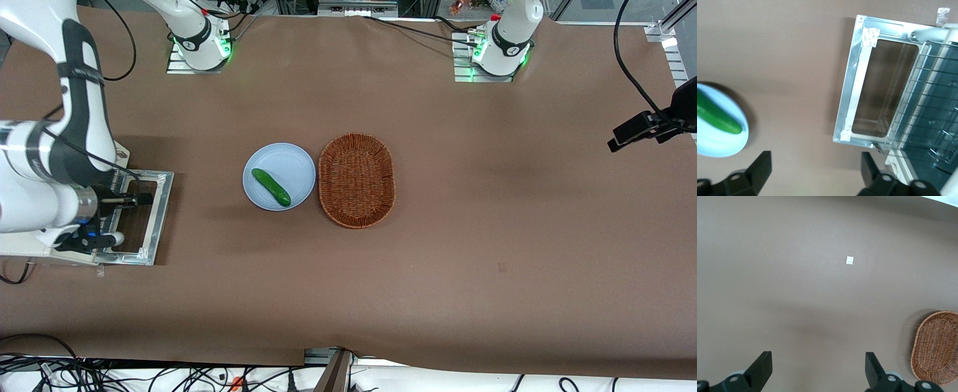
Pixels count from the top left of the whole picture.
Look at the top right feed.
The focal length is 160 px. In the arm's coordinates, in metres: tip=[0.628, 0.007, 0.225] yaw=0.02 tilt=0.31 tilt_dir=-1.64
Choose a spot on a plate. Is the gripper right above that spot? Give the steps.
Plate: at (719, 145)
Where the gripper would land: (827, 79)
Gap right in the picture: about -0.316 m
Gap up in the picture: about -0.192 m
Picture right, in the arm's axes = (cos(yaw), sin(yaw)) = (cos(0.02), sin(0.02)) = (1.000, 0.020)
Picture up, in the arm's axes = (-sin(yaw), cos(yaw)) = (-0.020, 1.000)
Move = gap right * picture right + gap up * picture up = -0.316 * (1.000, 0.020) + (-0.192) * (-0.020, 1.000) = (-0.312, -0.198) m
Target = tip + move = (0.628, 0.007) + (-0.312, -0.198) = (0.316, -0.191) m
Distance to move = sqrt((-0.312)^2 + (-0.198)^2) = 0.370 m
Lined up (within 0.02 m)? 0.370 >= 0.02, so no
